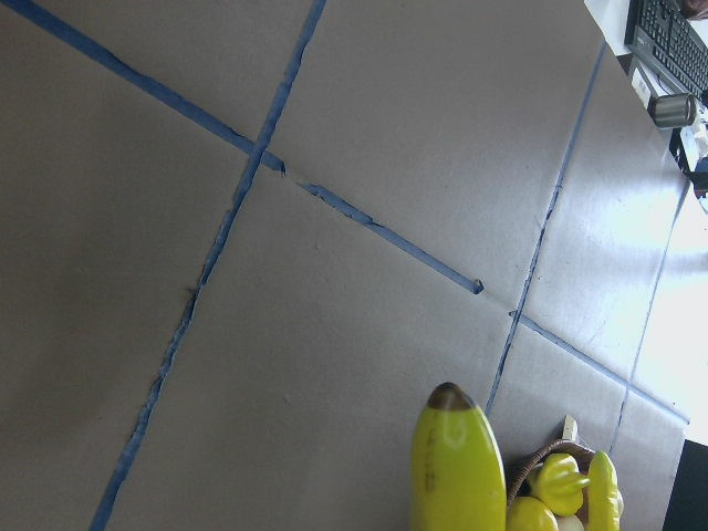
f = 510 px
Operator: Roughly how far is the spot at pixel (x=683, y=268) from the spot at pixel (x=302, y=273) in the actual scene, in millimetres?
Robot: 899 millimetres
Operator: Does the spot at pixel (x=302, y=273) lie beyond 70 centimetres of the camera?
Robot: No
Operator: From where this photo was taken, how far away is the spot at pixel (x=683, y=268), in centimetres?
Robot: 99.9 centimetres
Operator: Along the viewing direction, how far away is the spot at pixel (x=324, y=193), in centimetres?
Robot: 41.7 centimetres
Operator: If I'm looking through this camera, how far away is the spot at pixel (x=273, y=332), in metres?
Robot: 0.400 metres
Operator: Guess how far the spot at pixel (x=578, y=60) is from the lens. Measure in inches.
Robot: 25.7 inches
